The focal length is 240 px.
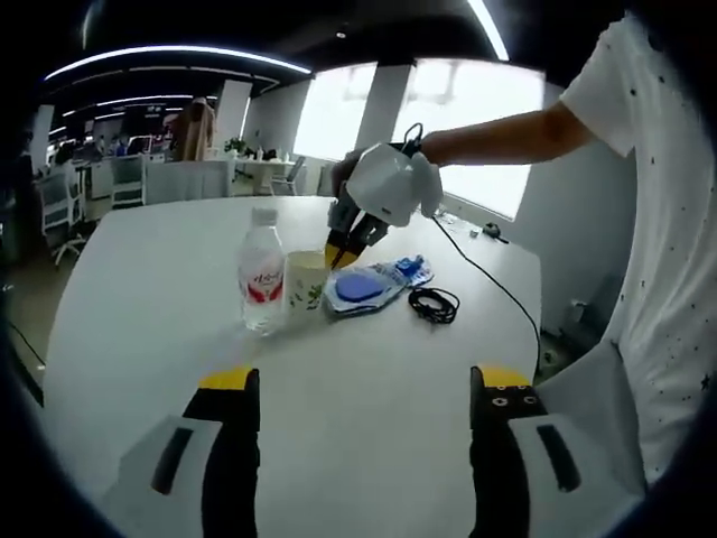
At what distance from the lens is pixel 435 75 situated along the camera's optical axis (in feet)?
7.147

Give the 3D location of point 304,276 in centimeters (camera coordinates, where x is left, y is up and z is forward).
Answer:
(8.0, -1.3, 30.3)

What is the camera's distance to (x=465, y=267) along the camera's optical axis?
0.782 meters

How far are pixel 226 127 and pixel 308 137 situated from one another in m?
2.413

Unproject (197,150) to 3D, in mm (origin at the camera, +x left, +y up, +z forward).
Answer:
(1747, 1208, 1778)

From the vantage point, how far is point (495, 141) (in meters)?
0.247

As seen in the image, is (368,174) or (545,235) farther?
(545,235)

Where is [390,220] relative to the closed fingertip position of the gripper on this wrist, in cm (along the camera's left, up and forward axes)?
(-2.7, 9.4, 9.5)

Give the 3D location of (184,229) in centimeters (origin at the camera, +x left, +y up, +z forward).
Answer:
(51.6, 10.6, 52.2)

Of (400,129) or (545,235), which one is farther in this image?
(400,129)

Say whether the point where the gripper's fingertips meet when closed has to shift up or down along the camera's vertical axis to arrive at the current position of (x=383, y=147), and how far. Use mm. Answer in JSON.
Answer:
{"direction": "up", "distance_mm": 168}

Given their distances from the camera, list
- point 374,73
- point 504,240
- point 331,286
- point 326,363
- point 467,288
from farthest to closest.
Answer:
1. point 374,73
2. point 504,240
3. point 467,288
4. point 331,286
5. point 326,363

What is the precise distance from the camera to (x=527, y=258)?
1.287m

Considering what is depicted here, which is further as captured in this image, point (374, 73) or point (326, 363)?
point (374, 73)

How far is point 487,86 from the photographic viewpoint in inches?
71.80

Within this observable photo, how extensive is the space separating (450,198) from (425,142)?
2400mm

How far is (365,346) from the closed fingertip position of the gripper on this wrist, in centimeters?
22.4

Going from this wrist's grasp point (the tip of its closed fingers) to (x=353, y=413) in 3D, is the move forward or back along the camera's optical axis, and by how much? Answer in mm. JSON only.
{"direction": "forward", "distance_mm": 106}

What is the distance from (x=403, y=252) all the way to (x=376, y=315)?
0.372m

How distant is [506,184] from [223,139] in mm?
5732

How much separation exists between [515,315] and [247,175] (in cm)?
548.1

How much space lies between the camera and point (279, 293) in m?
0.290

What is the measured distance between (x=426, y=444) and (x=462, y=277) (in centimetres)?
56.0

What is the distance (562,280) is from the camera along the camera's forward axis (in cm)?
171.9

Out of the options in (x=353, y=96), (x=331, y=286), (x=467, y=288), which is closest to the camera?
(x=331, y=286)

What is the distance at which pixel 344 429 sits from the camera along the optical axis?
0.208 metres

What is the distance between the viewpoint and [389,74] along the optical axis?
2.529 meters
